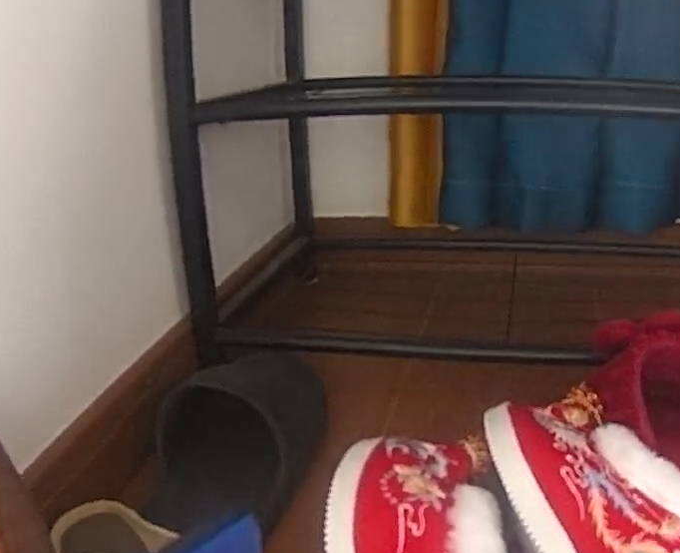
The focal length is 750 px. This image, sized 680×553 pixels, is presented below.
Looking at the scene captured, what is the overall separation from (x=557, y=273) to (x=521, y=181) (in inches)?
4.64

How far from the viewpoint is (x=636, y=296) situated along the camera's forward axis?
74.0 cm

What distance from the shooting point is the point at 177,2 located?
58.1 centimetres

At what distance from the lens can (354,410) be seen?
59.7cm

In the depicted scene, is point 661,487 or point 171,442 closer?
point 661,487

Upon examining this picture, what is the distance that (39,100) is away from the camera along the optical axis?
1.522 feet

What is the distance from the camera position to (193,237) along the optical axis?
648 mm

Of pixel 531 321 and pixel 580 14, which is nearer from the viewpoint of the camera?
pixel 531 321

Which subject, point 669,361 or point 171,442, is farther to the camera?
point 171,442

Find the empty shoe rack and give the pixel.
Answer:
(588, 93)

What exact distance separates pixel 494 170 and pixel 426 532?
0.60m

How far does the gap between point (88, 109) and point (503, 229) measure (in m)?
0.54

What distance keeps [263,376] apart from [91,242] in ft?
0.56

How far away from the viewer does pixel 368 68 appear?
2.972 feet

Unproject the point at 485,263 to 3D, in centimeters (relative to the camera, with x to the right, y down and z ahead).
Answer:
(17.0, -1.6, 86.2)

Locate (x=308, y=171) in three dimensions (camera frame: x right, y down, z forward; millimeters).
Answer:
(-42, -132, 935)

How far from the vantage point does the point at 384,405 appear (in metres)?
0.60

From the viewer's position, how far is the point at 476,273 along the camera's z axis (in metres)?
0.84
